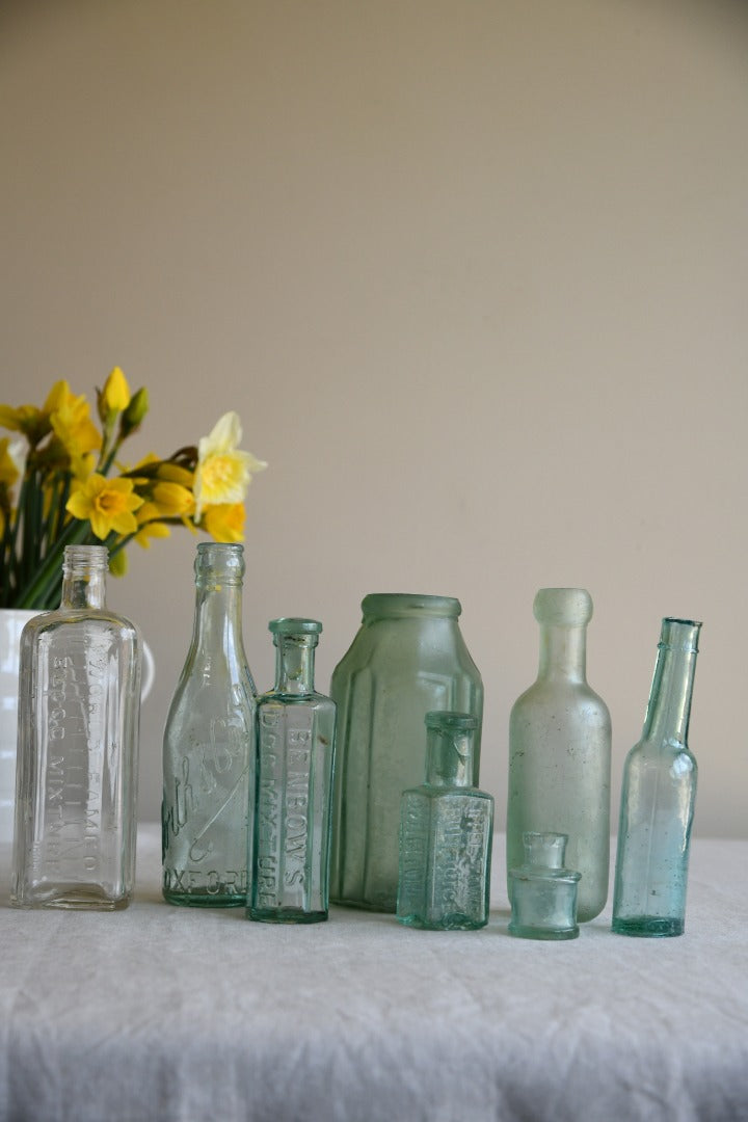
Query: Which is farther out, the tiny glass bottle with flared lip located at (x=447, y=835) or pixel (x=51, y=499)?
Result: pixel (x=51, y=499)
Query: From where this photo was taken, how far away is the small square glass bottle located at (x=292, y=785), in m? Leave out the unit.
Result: 0.903
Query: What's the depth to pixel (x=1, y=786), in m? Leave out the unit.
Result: 1.124
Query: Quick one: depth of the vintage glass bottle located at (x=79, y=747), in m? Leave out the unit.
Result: 0.921
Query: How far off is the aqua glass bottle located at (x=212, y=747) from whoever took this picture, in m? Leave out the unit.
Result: 0.956
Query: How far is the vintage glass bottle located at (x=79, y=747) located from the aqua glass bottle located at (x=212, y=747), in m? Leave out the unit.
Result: 0.073
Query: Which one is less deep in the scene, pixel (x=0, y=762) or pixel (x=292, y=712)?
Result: pixel (x=292, y=712)
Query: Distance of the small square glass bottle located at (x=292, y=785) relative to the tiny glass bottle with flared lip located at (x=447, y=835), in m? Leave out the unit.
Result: 0.080
